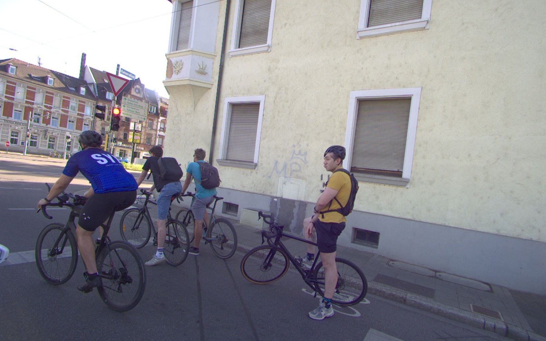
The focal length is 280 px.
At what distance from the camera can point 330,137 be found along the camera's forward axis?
705cm

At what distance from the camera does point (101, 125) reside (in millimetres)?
56131

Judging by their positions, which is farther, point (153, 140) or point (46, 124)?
point (153, 140)

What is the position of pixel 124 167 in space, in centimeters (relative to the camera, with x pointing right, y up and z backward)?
(-155, 3, -295)

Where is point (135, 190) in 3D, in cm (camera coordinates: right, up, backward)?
(-142, -20, -291)

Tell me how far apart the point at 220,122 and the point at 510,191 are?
24.2 feet

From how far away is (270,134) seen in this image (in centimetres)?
799

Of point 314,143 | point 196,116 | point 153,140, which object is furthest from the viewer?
point 153,140

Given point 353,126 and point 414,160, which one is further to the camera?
point 353,126

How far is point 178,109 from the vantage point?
10.1 m

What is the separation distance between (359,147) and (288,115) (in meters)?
2.09

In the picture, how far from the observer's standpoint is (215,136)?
357 inches

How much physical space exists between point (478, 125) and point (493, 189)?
1.21 m

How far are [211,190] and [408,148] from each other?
4256 millimetres

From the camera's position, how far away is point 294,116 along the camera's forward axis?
7.59 metres

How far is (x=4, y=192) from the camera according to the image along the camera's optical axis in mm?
8616

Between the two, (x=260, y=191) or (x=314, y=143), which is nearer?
(x=314, y=143)

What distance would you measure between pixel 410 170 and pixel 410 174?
8 cm

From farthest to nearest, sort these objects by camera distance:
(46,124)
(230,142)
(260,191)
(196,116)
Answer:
1. (46,124)
2. (196,116)
3. (230,142)
4. (260,191)

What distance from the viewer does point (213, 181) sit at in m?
4.96

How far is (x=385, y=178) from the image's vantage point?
6.17m

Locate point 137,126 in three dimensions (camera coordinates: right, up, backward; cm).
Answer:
(-1609, 504, -3352)

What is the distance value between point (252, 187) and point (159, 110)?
66.2 meters
